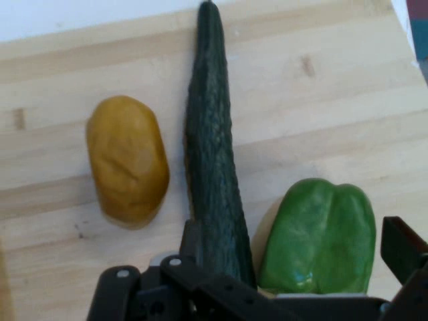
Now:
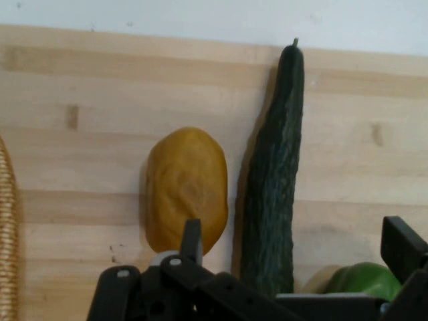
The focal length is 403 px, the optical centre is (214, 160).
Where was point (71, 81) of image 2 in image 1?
[11, 87]
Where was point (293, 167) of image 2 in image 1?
[224, 111]
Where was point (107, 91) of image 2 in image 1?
[46, 89]
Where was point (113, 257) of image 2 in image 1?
[80, 234]
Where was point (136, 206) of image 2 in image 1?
[91, 184]
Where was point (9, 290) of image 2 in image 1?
out of view
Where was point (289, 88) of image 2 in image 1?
[208, 41]
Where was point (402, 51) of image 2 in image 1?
out of view
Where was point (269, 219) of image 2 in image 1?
[208, 163]
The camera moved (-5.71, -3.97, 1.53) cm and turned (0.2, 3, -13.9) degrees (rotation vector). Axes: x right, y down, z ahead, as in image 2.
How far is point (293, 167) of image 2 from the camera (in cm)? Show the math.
Same point in image 1: (224, 111)
Lens distortion: small
Corrected for the turn = (224, 111) rotated by (-0.2, -3, 13.9) degrees = (214, 114)
Disparity in x = 214 − 293 = -79 px
Pixels from centre = 214 − 214 = 0 px
Depth = (focal length × move right − pixels from centre × move ahead) ÷ disparity = (403 × (-5.71) − 0 × 1.53) ÷ (-79) = (-2301.13 − 0) ÷ (-79) = -2301.13 ÷ (-79) = 29.1 cm
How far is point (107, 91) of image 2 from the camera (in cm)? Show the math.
Same point in image 1: (46, 89)
Lens distortion: small
Corrected for the turn = (46, 89) rotated by (-0.2, -3, 13.9) degrees = (44, 47)
Disparity in x = 44 − 107 = -63 px
Pixels from centre = 44 − 214 = -170 px
Depth = (focal length × move right − pixels from centre × move ahead) ÷ disparity = (403 × (-5.71) − (-170) × 1.53) ÷ (-63) = (-2301.13 − (-260.1)) ÷ (-63) = -2041.03 ÷ (-63) = 32.4 cm
